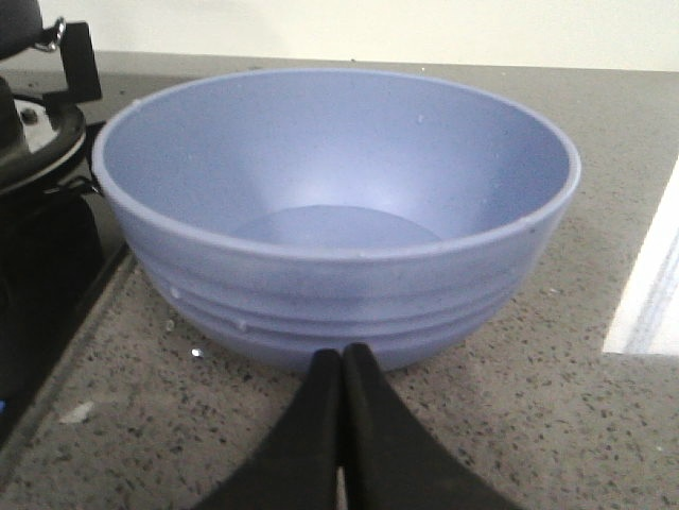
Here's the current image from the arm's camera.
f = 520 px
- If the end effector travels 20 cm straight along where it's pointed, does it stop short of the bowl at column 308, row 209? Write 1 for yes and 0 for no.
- 0
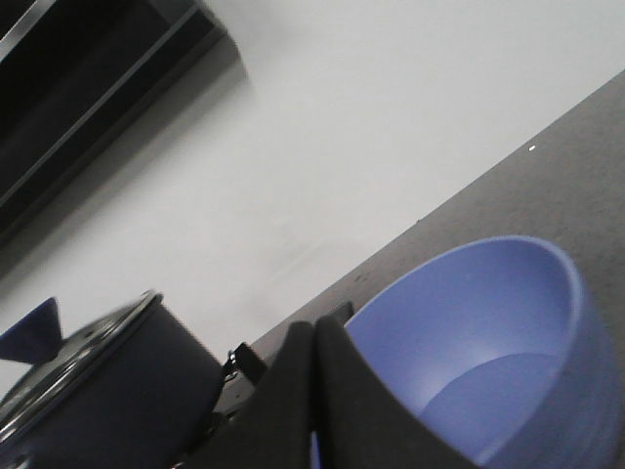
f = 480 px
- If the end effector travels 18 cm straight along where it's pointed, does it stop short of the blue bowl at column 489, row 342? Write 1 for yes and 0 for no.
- 0
